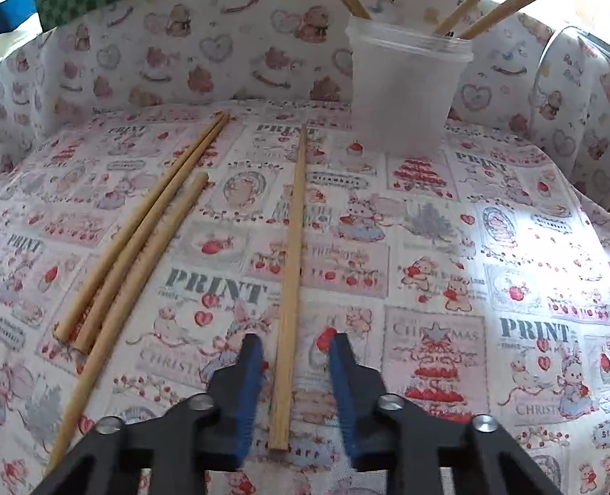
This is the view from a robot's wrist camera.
Q: Estimate the extra distance from the camera to the counter @ (525, 244) compared with point (95, 286). No need to be exact. Tell me briefly.
A: It's 0.03 m deeper.
Q: Camera-to-cup @ (406, 91) range? No need to be exact. Tell me briefly.
A: Looks like 0.19 m.
Q: I want to know how far point (450, 230) is from the camera. No need to be exact. Tell me briefly.
A: I'd say 0.18 m.
Q: What is the depth value of point (250, 347)? No need to be exact. Tell me briefly.
A: I'd say 0.11 m.
